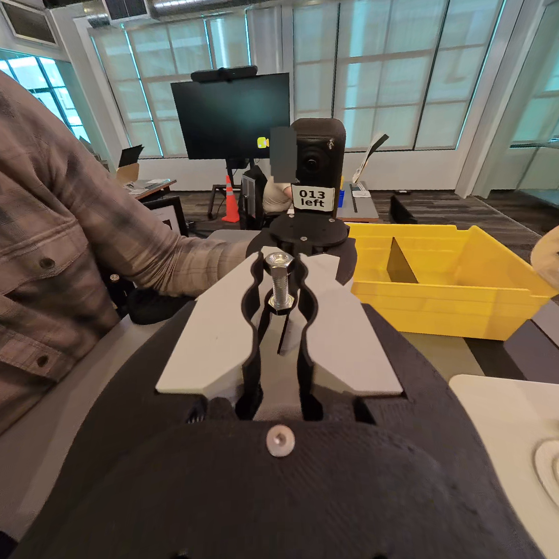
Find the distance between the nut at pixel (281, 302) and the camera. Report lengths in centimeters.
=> It's about 15.3 centimeters away.
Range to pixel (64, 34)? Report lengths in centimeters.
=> It's 385.1 centimeters away.
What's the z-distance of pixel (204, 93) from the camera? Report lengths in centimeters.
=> About 324.3 centimeters.
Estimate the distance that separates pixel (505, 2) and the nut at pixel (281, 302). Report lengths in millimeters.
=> I get 5814 millimeters.
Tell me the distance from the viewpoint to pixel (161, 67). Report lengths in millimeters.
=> 4353 millimeters from the camera.
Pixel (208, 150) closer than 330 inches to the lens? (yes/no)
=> Yes
